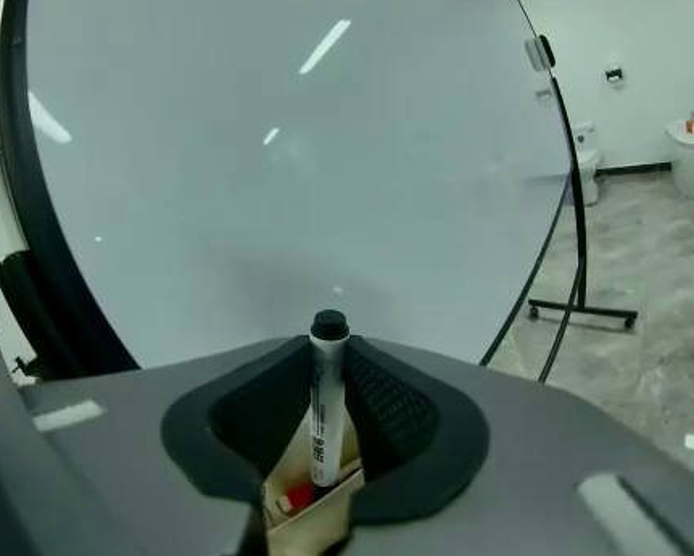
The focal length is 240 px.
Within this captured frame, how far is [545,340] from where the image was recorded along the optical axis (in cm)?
108.8

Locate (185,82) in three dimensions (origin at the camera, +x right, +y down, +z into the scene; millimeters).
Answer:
(-83, -94, 83)

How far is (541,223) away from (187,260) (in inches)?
21.35

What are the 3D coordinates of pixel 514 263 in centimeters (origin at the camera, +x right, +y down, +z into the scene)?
(24.0, -1.1, 31.5)

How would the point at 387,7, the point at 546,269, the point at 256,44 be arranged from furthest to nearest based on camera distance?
1. the point at 546,269
2. the point at 387,7
3. the point at 256,44

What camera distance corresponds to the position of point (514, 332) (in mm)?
1227

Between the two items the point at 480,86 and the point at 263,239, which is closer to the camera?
the point at 263,239

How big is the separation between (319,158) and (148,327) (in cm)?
13.0

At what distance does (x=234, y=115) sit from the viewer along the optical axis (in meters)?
0.101

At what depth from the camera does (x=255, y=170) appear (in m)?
0.114

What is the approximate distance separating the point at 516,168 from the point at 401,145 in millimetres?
261

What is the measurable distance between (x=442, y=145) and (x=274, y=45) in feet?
0.543

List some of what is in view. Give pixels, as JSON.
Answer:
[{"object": "black cap", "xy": [330, 324]}, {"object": "beige holder box", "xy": [308, 521]}]

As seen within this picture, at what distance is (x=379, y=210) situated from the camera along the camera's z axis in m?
0.165

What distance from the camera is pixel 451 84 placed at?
0.647 ft

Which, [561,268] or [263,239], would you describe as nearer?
[263,239]

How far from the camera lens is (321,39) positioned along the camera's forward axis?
115 mm

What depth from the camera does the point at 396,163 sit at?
0.168 m
